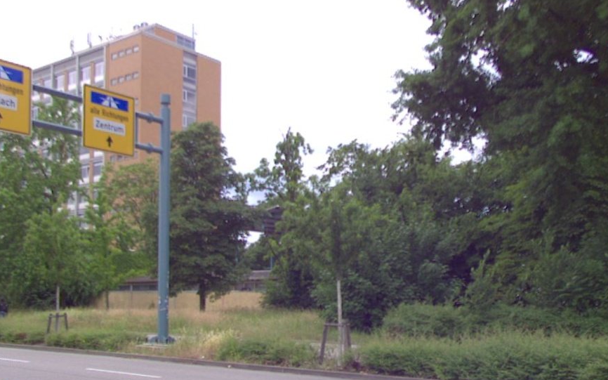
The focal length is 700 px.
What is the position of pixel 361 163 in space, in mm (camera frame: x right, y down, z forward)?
(3061, -1323, 37391)

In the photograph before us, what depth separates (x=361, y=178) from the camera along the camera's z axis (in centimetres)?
3094

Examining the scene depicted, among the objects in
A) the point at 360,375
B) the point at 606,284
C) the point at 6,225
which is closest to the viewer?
the point at 360,375

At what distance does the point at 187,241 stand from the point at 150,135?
19.9m

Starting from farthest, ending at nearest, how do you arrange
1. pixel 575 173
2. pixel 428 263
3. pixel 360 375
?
pixel 428 263, pixel 575 173, pixel 360 375

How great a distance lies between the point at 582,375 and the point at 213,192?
30.3 metres

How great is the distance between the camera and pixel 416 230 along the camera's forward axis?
28.7 m

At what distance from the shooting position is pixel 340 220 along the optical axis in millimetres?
15931

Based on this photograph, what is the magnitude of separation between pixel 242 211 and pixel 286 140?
239 inches

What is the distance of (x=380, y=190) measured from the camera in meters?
34.9

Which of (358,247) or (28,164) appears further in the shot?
(28,164)

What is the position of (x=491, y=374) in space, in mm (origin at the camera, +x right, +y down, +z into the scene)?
(3477, 3299, 12600)

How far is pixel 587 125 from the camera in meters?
18.1

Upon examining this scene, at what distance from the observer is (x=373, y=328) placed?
2778 cm

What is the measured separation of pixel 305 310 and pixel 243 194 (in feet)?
25.1

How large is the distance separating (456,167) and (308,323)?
10961 mm

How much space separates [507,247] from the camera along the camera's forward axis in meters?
30.6

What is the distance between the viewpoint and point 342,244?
16372 mm

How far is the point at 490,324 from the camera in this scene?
20.0 metres

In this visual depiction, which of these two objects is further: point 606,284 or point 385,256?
point 385,256

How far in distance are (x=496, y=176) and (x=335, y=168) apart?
346 inches

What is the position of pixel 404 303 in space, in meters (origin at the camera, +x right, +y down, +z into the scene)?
(3.55, 3.90, 24.51)

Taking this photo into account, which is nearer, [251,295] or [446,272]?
[446,272]
